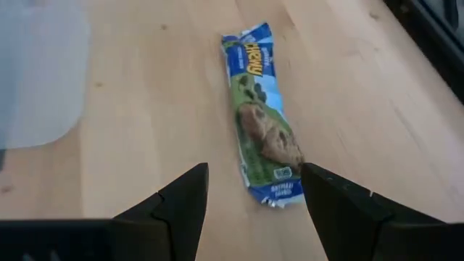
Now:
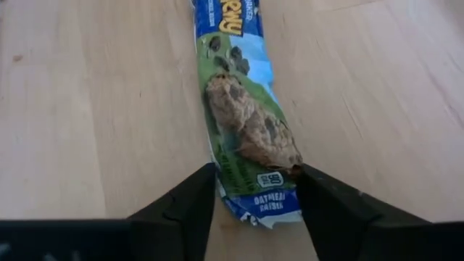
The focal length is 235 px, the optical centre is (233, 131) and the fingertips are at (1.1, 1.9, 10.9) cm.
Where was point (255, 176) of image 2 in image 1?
[272, 170]
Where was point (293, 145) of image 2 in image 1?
[298, 150]
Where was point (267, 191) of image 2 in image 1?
[280, 181]
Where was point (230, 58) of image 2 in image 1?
[254, 91]
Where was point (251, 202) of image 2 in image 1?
[269, 190]
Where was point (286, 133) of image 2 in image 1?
[293, 142]
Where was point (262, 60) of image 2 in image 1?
[275, 93]
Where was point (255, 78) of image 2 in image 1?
[271, 105]
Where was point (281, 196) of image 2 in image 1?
[290, 184]
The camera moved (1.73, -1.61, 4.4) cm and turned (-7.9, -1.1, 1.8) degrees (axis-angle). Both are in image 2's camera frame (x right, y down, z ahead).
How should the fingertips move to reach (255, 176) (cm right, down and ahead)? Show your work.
In image 1: (272, 170)
Lens distortion: small
Without the rotation = (272, 170) rotated by (7.9, 1.1, -1.8) degrees = (277, 136)
Shift in y = 136 - 176 = -40 px
Pixels from centre = 136 - 131 = 5 px
Depth = (focal length · move down - pixels from centre · move ahead) / shift = (235 · (-1.61) - 5 · 4.4) / (-40) = (-378.35 - 22) / (-40) = -400.35 / (-40) = 10.0 cm
Right of the camera = (x - centre x) · depth / focal length = (255 - 233) · 10.0 / 235 = 0.9 cm
Down from the camera = (y - centre y) · depth / focal length = (176 - 131) · 10.0 / 235 = 1.9 cm
From the fingertips = (right, down, depth) - fingertips = (0.9, 1.9, 10.0) - (1.1, 1.9, 10.9) = (-0.2, 0.0, -0.9) cm
Between the fingers? yes
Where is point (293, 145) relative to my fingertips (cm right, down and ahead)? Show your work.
In image 1: (298, 150)
Lens distortion: small
Without the rotation = (298, 150) rotated by (7.9, 1.1, -1.8) degrees = (303, 115)
Shift in y = 115 - 145 = -30 px
Pixels from centre = 115 - 131 = -16 px
Depth = (focal length · move down - pixels from centre · move ahead) / shift = (235 · (-1.61) - (-16) · 4.4) / (-30) = (-378.35 - (-70.4)) / (-30) = -307.95 / (-30) = 10.3 cm
Right of the camera = (x - centre x) · depth / focal length = (293 - 233) · 10.3 / 235 = 2.6 cm
Down from the camera = (y - centre y) · depth / focal length = (145 - 131) · 10.3 / 235 = 0.6 cm
From the fingertips = (right, down, depth) - fingertips = (2.6, 0.6, 10.3) - (1.1, 1.9, 10.9) = (1.5, -1.3, -0.6) cm
Between the fingers? maybe
